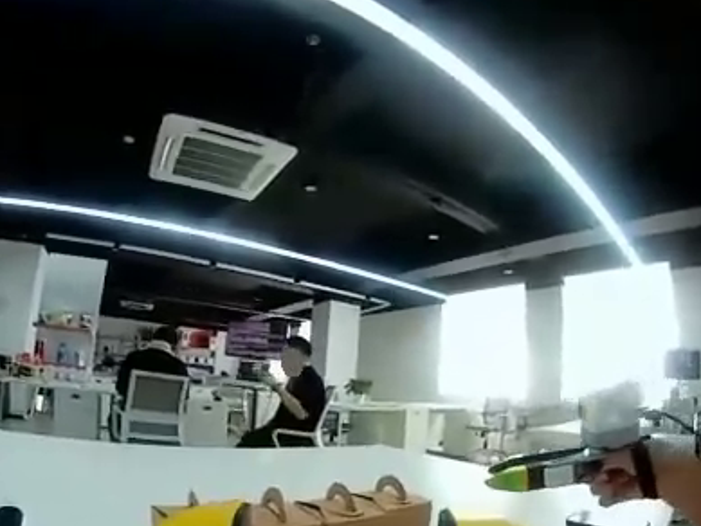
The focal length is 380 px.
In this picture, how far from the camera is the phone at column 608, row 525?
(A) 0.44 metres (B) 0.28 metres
A
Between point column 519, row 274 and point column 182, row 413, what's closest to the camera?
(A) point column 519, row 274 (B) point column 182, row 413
B
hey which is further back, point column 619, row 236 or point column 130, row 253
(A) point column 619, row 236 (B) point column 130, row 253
B
